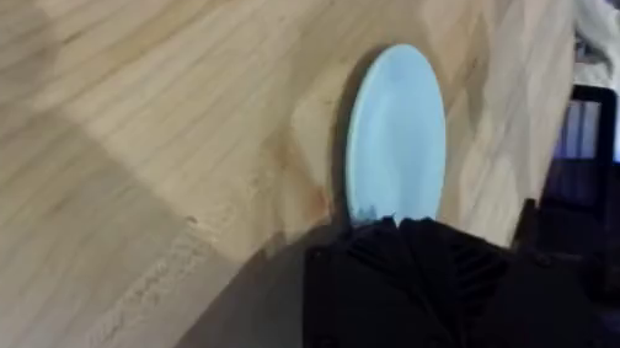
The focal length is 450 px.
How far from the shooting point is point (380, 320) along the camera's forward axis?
0.438 feet

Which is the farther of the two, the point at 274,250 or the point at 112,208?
the point at 274,250

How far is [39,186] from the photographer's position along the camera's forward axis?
0.096 meters

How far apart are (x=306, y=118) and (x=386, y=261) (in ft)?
0.205

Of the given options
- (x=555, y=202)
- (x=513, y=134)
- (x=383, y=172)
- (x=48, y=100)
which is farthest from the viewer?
(x=555, y=202)

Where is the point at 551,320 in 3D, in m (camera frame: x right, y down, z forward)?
(0.072, 0.044, 0.134)

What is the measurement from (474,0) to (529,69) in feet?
0.729

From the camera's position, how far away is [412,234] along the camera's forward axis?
0.176m

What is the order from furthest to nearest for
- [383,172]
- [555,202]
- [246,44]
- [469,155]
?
[555,202] > [469,155] > [383,172] > [246,44]

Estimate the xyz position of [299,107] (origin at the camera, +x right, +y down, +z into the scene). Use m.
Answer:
(-0.004, -0.025, 0.172)

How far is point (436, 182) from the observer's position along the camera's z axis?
10.24 inches

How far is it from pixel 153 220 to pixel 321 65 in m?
0.097

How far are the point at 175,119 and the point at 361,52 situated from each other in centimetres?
11.1

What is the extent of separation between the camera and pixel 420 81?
24.3 centimetres

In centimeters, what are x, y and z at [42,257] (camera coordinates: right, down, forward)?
(-6.0, 1.9, 9.7)

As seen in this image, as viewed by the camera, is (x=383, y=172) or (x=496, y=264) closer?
(x=496, y=264)

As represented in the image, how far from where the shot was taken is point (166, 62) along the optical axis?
12.3 centimetres

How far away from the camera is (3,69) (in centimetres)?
9.0

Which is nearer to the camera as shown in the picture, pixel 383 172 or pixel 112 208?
pixel 112 208

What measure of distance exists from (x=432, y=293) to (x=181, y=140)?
0.303 ft

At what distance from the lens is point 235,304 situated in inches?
5.82

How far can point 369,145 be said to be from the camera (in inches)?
8.26

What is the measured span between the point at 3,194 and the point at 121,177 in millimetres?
27
